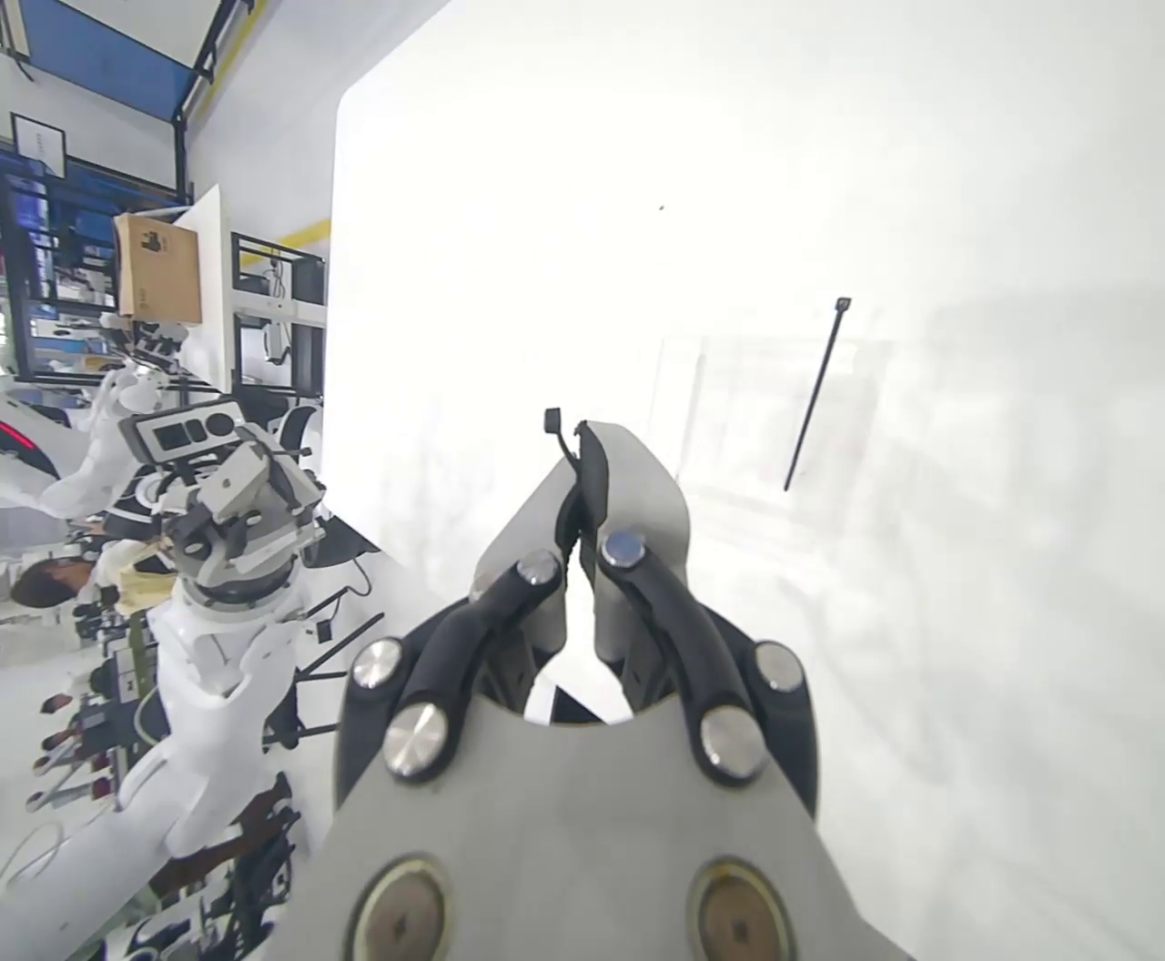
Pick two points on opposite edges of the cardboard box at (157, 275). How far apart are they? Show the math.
True size ≈ 31.2 cm
Edges: (155, 219), (160, 321)
Apparent size = √((160 − 155)² + (321 − 219)²) = 102 px
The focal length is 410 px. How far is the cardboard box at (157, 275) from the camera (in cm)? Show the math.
Depth = focal length × true size / apparent size = 410 × 31.2 / 102 = 125.4 cm
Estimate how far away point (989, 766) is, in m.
0.171
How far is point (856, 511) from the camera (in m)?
0.201
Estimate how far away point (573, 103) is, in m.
0.295
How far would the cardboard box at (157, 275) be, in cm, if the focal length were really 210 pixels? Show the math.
Depth = focal length × true size / apparent size = 210 × 31.2 / 102 = 64.2 cm
